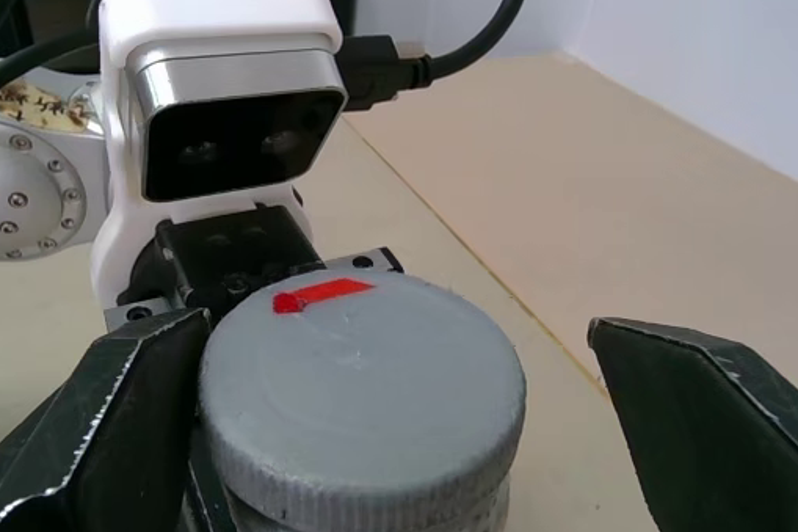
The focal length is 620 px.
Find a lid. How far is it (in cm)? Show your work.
Location: (359, 389)
Edge pixels: (203, 404), (524, 404)
Size in pixels = 524 − 203 = 321 px
True size ≈ 4.4 cm
Depth = focal length × true size ÷ size in pixels = 620 × 4.4 ÷ 321 = 8.5 cm
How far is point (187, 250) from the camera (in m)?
0.148
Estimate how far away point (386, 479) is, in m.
0.072
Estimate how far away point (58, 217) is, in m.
0.206
